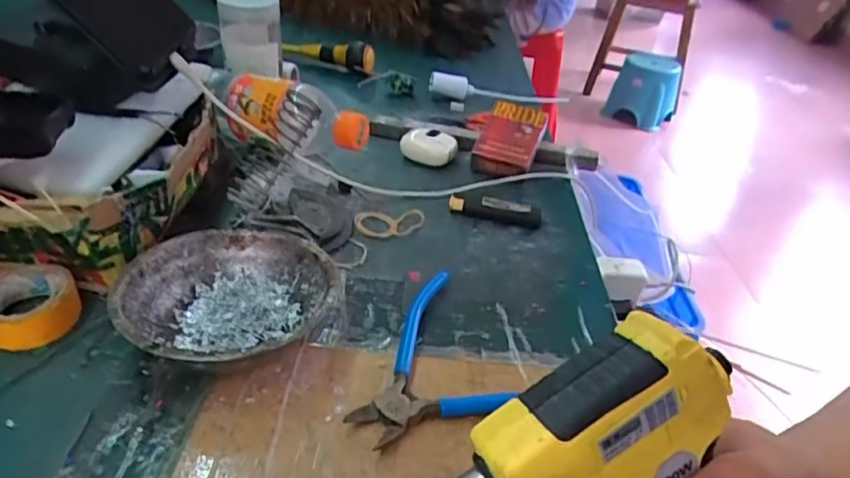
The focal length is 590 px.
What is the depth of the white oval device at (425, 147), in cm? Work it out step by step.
Endpoints: (400, 139), (455, 155)
True size ~ 5.7 cm
Size in pixels = sqrt((455 - 400)**2 + (155 - 139)**2) = 57 px
Depth = focal length * true size / size in pixels = 590 * 5.7 / 57 = 59.0 cm
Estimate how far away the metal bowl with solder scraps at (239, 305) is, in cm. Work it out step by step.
Endpoints: (107, 297), (341, 297)
True size ~ 14.5 cm
Size in pixels = 341 - 107 = 234 px
Depth = focal length * true size / size in pixels = 590 * 14.5 / 234 = 36.6 cm
